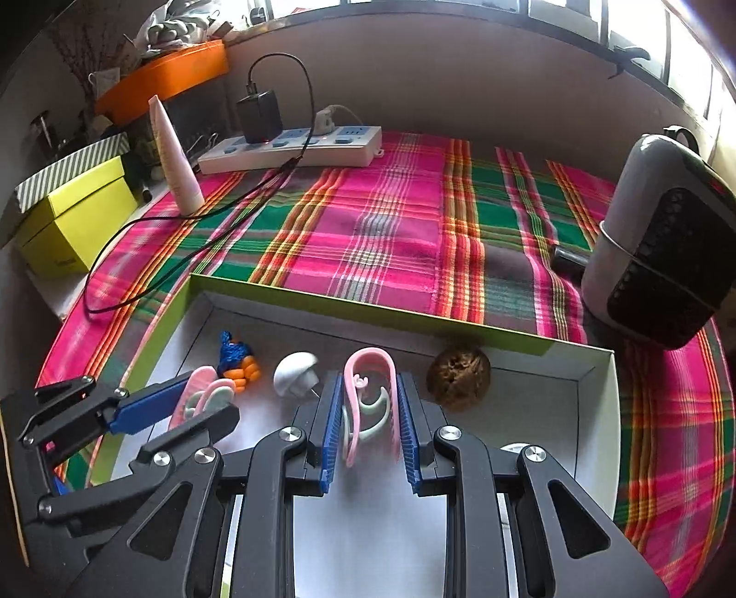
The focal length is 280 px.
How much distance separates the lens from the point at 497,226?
0.208 metres

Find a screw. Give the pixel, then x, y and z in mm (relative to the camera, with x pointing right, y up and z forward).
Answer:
(295, 373), at (-32, -29, 122)

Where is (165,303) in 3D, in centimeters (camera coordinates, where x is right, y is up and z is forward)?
(-16.0, 0.4, 18.6)

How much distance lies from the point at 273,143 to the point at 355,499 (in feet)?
1.154

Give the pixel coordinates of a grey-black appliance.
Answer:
(663, 258)

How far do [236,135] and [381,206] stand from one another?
15.73 inches

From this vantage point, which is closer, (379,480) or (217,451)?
(217,451)

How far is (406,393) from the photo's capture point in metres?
0.101

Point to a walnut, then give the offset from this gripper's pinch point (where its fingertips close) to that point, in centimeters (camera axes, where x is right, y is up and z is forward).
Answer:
(457, 374), offset (3.7, 0.9, -1.7)

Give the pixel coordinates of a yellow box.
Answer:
(74, 220)

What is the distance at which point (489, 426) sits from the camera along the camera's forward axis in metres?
0.120

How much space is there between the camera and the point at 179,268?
0.208 metres

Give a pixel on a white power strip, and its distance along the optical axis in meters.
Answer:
[295,148], 0.277 meters

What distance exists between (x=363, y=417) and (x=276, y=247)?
5.71 inches

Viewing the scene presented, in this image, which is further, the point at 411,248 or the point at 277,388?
the point at 411,248

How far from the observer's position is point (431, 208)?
0.225 m

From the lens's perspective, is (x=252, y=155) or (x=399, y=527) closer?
(x=399, y=527)

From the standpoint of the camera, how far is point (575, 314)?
0.497ft

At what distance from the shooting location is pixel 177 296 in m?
0.141

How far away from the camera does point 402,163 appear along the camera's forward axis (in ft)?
0.916

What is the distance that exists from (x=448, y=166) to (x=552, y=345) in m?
0.237

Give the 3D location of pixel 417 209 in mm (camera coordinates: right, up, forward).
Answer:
(43, 82, 225)
